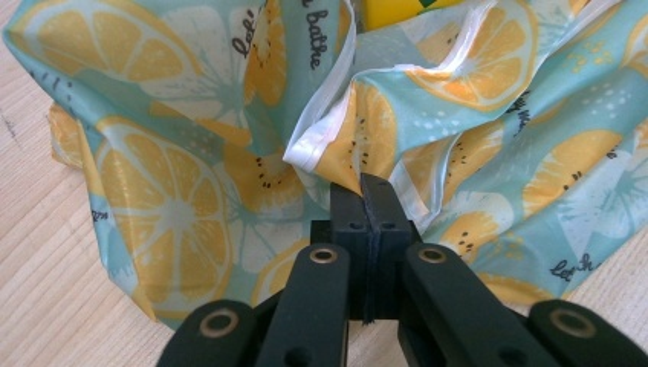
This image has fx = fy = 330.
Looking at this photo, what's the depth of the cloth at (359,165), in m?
The camera is 0.104 m from the cloth at (359,165).
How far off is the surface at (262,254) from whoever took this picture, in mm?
It's 112 mm away.
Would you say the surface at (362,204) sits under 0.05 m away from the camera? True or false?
False.
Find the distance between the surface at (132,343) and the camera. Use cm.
The camera is 13.3 cm from the surface at (132,343).
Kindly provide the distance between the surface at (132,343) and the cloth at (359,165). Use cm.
Approximately 11.7 cm.
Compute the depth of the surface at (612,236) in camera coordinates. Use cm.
Depth: 10.0 cm.
